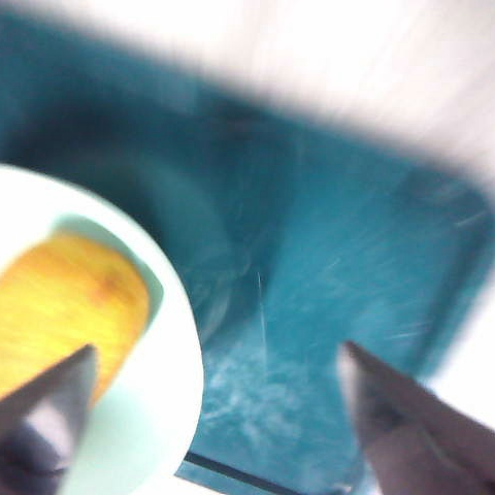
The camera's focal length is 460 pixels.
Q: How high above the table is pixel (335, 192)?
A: 0.0 inches.
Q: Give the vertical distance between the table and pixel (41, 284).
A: 1.6 inches.
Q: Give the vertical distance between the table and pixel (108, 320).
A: 1.5 inches.
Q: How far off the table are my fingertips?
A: 2.7 inches.
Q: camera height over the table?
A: 7.0 inches.
